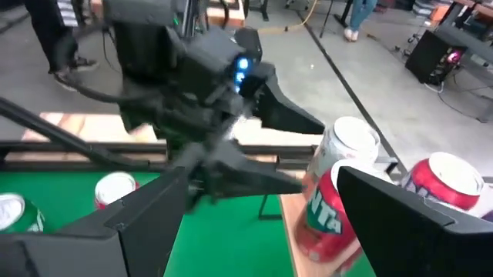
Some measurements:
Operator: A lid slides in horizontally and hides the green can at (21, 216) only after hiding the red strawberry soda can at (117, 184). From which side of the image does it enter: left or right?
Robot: right
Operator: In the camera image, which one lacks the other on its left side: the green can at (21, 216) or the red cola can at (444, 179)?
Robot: the green can
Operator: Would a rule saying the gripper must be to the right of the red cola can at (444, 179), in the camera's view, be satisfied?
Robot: no
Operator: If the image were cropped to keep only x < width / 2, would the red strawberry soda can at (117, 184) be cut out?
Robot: no
